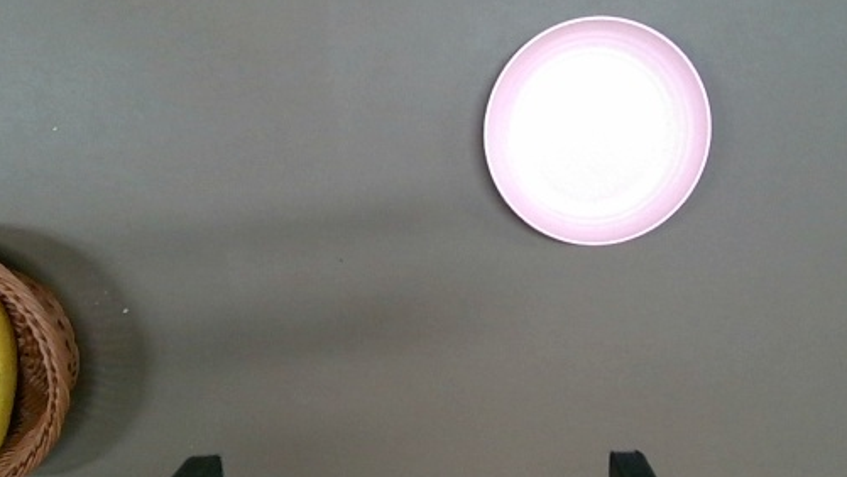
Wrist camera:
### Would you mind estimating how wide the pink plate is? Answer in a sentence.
The pink plate is roughly 19.8 cm across.

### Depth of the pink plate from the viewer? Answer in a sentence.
The scene depth at the pink plate is 58.0 cm.

